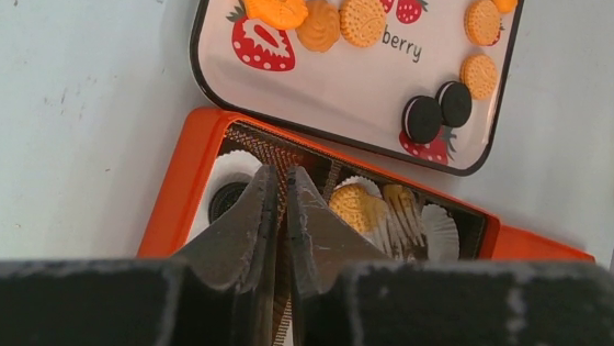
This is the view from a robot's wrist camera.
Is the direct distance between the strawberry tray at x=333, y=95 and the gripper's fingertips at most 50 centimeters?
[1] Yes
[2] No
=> [1]
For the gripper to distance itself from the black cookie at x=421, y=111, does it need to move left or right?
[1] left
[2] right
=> [1]
